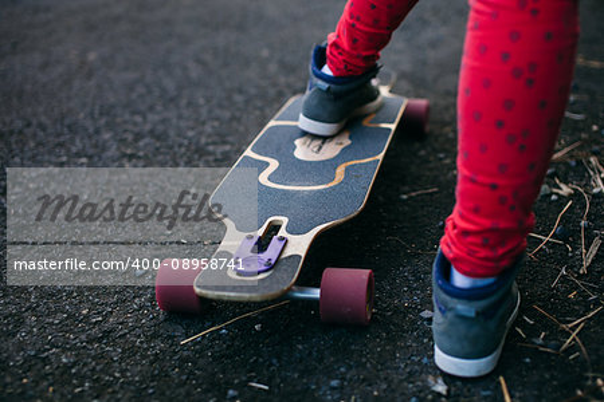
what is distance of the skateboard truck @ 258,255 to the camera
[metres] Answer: 1.151 metres
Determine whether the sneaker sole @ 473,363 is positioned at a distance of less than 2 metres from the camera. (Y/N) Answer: Y
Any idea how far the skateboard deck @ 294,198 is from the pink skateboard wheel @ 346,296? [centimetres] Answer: 21.8 centimetres
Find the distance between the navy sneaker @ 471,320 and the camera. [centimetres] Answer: 103.0 centimetres
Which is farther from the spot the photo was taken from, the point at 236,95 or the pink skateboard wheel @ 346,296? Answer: The point at 236,95
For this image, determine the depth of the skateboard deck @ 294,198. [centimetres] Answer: 128.7 centimetres
